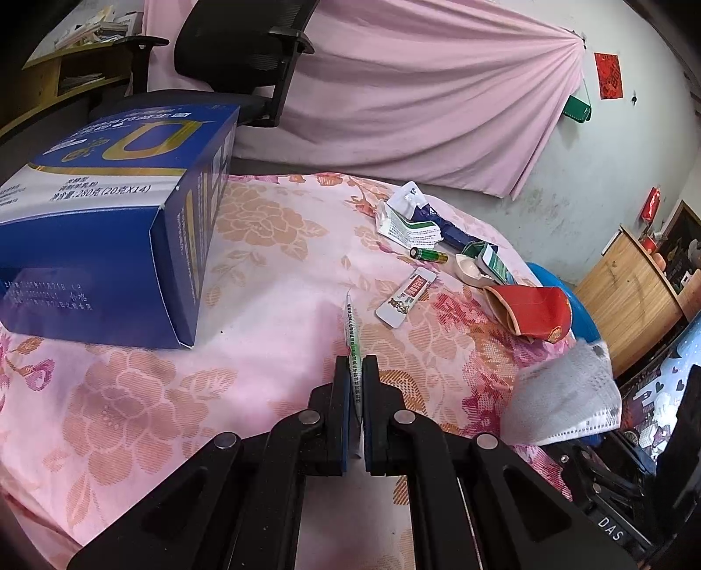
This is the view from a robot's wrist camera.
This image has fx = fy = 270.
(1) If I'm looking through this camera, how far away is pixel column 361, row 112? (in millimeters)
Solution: Approximately 842 millimeters.
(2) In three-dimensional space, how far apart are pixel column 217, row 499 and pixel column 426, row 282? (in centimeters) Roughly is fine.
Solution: Straight line: 19 centimeters.
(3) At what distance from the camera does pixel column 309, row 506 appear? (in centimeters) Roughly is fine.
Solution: That's 7 centimeters.
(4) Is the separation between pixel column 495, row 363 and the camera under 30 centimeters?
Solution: Yes
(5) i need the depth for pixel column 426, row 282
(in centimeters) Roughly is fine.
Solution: Roughly 20 centimeters.
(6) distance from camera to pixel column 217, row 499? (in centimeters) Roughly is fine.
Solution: About 4 centimeters from the camera.
